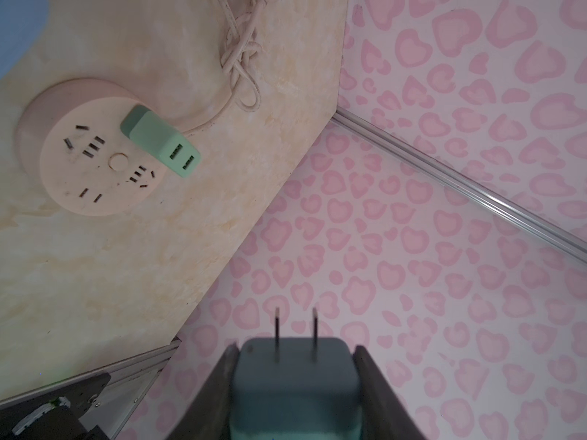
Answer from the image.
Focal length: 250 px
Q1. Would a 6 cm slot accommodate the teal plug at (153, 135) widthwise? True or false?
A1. True.

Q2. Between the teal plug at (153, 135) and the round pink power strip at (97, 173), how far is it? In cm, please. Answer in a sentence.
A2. As the crow flies, the round pink power strip at (97, 173) to the teal plug at (153, 135) is 5.9 cm.

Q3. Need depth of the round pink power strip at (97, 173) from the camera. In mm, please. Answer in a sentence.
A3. In camera coordinates, the round pink power strip at (97, 173) has a depth of 196 mm.

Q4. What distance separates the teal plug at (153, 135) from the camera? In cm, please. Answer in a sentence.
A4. Seen from the camera, the teal plug at (153, 135) lies at a depth of 18.4 cm.

